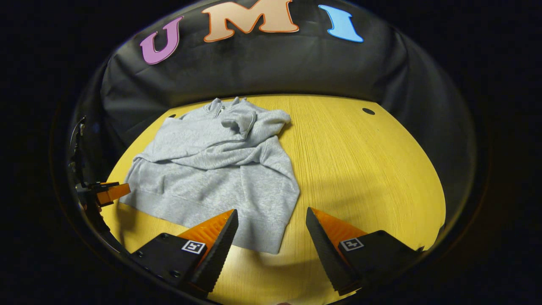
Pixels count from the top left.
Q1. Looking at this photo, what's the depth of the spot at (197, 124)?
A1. 35.5 cm.

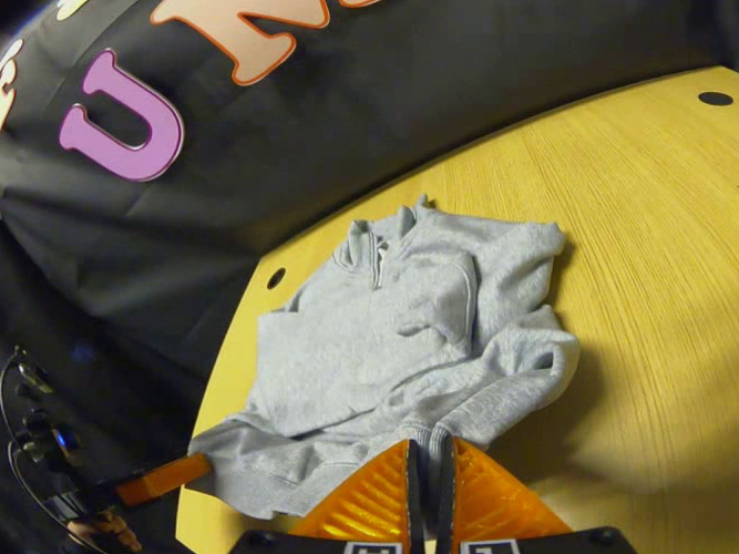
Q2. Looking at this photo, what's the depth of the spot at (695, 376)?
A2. 15.3 cm.

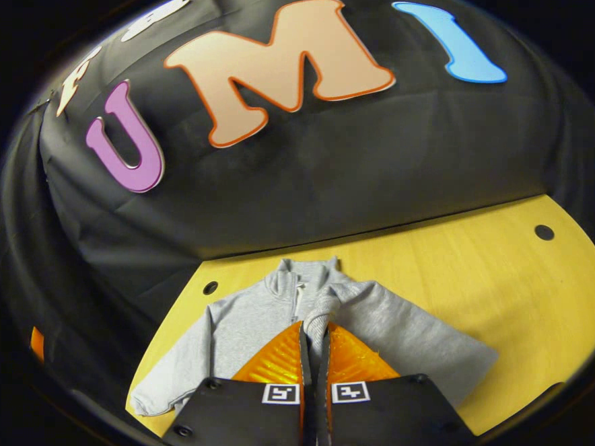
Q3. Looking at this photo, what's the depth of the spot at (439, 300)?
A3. 28.1 cm.

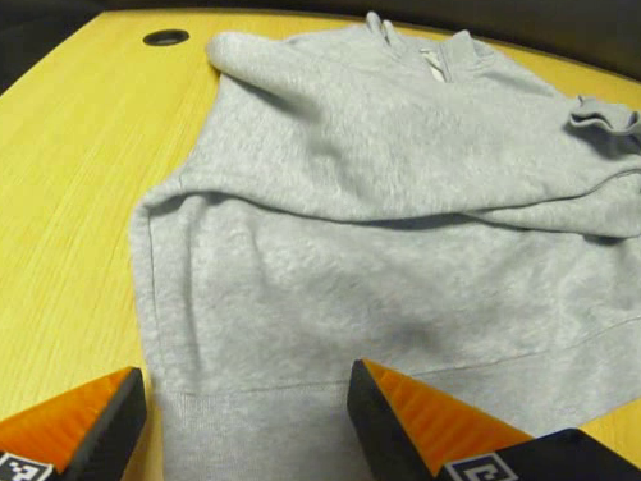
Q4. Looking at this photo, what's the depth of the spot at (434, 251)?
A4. 21.3 cm.

